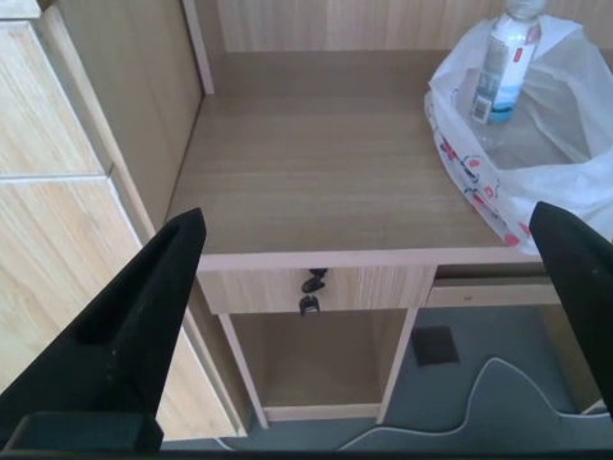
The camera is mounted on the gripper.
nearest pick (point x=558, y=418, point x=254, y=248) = point x=254, y=248
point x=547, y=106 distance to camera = 58.3 cm
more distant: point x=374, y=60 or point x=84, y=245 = point x=374, y=60
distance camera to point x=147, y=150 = 44.6 cm
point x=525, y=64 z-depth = 47.6 cm
